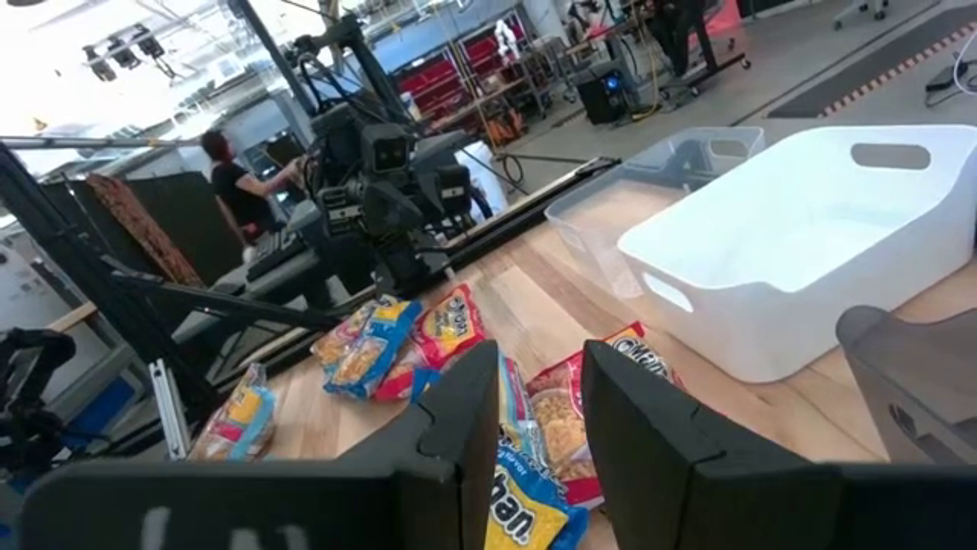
point-to-point distance the blue-banded packet at pixel (354, 381)–the beef packet at pixel (554, 387) ... 245 millimeters.
the blue-banded packet at pixel (354, 381)/the beef packet at pixel (554, 387) closer to camera ... The beef packet.
the blue-banded packet at pixel (354, 381) length ... 116 millimeters.
